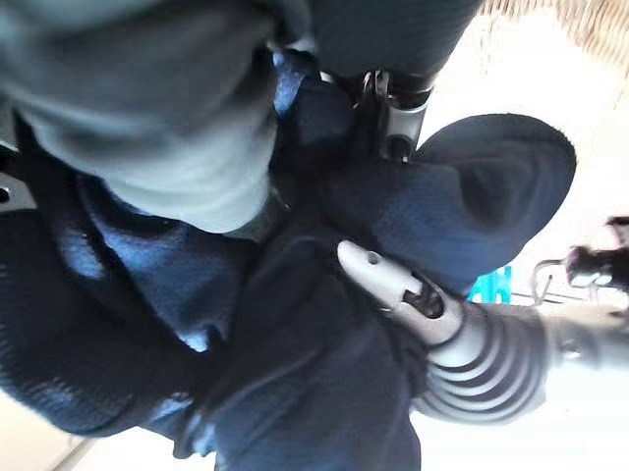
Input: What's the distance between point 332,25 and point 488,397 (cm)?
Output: 16.5cm
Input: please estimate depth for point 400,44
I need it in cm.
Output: 6.7cm
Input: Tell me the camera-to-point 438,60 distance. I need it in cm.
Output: 7.5cm
